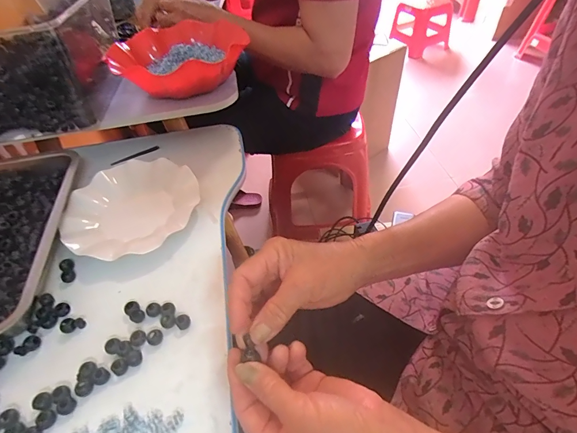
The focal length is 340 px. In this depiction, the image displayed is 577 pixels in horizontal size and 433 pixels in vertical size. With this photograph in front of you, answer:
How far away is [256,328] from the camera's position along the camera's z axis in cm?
27.9

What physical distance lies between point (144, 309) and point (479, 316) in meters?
0.338

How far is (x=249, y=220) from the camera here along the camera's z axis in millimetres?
1311

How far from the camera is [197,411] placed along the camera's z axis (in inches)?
12.22

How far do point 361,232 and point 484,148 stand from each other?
191.9cm

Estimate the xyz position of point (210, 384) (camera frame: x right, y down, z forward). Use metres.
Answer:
(-0.074, 0.160, 0.325)

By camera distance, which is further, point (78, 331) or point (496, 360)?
point (78, 331)

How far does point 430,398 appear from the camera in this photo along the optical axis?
13.08 inches

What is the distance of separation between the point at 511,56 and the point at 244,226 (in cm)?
208.8

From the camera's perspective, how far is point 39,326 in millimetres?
373

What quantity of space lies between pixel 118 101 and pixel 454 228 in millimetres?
560

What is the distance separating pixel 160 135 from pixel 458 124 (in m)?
2.164

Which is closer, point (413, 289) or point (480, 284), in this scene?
point (480, 284)

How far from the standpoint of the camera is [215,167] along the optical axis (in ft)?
1.780

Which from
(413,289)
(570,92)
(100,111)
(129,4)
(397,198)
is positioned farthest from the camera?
(397,198)

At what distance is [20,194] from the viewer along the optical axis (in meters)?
0.497

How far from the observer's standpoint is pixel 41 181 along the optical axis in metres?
0.516

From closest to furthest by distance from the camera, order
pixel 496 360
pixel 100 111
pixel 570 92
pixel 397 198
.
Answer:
pixel 570 92 → pixel 496 360 → pixel 100 111 → pixel 397 198

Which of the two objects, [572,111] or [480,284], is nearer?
[572,111]

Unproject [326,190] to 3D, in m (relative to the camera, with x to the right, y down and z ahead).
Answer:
(0.151, -0.105, 1.375)

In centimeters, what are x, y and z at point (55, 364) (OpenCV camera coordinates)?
(-23.6, 15.0, 34.8)

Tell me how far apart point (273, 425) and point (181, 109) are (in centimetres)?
44.6

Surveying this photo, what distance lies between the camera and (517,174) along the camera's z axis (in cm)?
28.3
